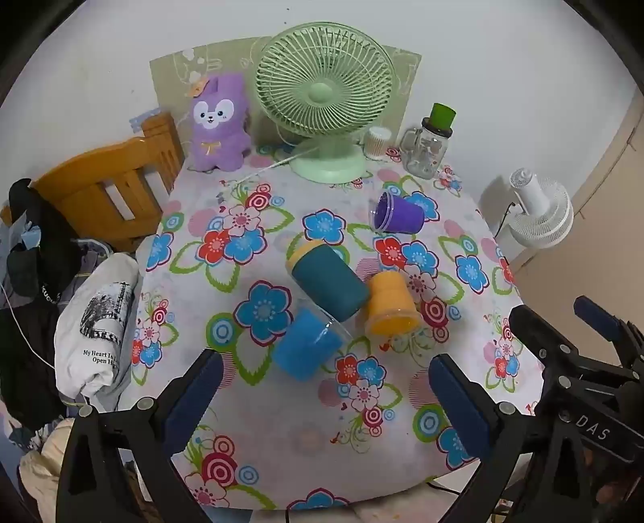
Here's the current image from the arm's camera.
Prompt: If you read the photo like a line of Hebrew text, does the purple plush toy come after or before the middle?
A) before B) after
Response: B) after

Prompt: For the purple plush toy to be deleted by the crop, which half of the frame should be trimmed off, right or left?
A) right B) left
Response: B) left

